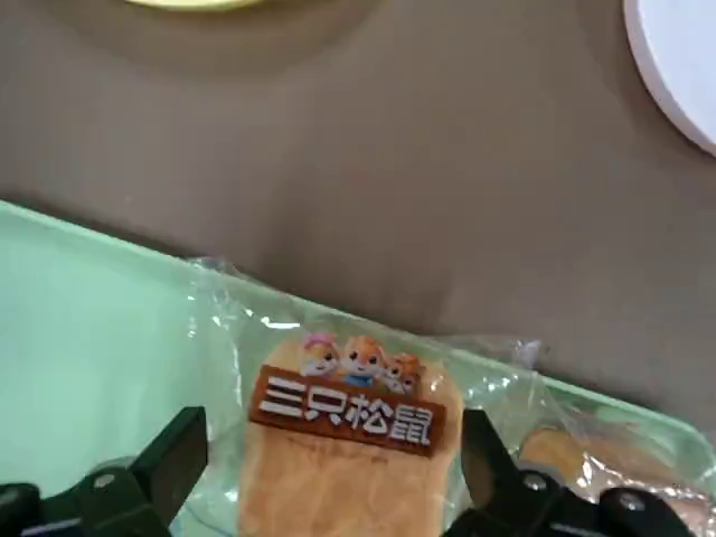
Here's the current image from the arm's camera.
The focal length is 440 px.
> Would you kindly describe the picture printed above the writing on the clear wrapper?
Cartoon squirrel characters.
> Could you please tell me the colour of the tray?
The tray is light green.
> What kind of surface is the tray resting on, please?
A plain greyish-brown surface.
> How far must the end effector travel sideways and vertically to aim directly at the bread pack at <348, 471>? Report lengths in cm.
0.4 centimeters to the right, 1.6 centimeters down.
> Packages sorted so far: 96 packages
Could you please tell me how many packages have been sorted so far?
So far, 96 packages have been sorted.
